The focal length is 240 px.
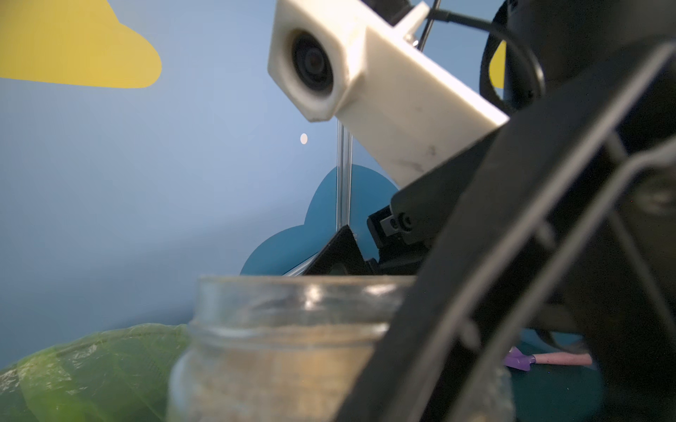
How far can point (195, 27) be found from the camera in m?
0.34

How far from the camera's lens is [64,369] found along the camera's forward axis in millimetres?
185

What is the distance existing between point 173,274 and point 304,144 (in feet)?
1.21

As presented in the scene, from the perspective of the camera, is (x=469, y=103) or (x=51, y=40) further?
(x=51, y=40)

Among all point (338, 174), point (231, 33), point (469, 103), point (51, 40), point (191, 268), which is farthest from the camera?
point (338, 174)

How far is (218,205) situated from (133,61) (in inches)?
8.55

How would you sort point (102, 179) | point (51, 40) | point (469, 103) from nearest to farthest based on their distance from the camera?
1. point (469, 103)
2. point (51, 40)
3. point (102, 179)

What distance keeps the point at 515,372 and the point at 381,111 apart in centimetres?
63.9

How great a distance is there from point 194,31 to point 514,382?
0.81 metres

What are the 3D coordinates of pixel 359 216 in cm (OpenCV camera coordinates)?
(8.1, -3.3, 74.1)

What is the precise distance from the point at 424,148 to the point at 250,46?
455mm

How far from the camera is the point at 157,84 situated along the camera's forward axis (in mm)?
323

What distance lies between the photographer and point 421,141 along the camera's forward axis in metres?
0.08

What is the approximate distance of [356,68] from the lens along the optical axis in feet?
0.24

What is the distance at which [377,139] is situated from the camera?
0.299ft

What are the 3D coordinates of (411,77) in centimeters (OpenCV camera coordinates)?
(2.3, -4.2, 7.1)

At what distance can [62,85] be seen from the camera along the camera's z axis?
26.1 cm

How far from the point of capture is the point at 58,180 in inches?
10.96

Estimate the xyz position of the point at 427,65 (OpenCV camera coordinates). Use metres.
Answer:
(0.027, -0.044, 0.068)

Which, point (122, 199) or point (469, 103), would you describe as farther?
point (122, 199)

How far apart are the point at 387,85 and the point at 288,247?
0.58m

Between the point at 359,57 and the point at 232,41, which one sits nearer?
the point at 359,57

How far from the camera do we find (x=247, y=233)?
0.52 meters
